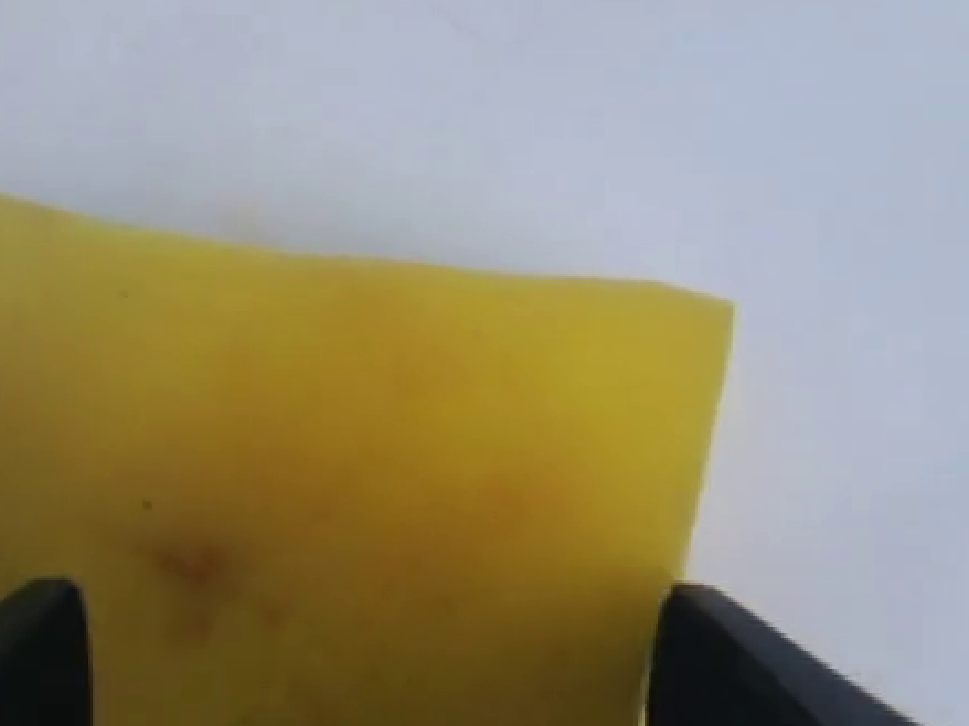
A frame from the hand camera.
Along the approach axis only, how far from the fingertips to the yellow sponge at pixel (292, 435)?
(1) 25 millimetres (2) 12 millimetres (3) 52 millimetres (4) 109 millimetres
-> (1)
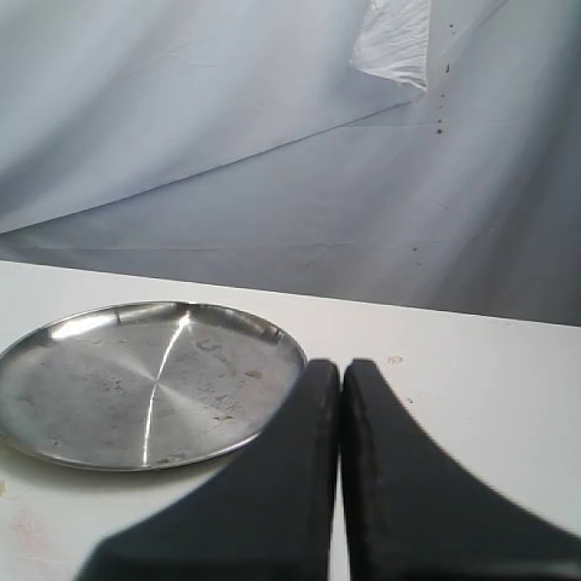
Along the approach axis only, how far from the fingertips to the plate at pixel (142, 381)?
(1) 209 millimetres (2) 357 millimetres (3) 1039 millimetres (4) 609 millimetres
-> (2)
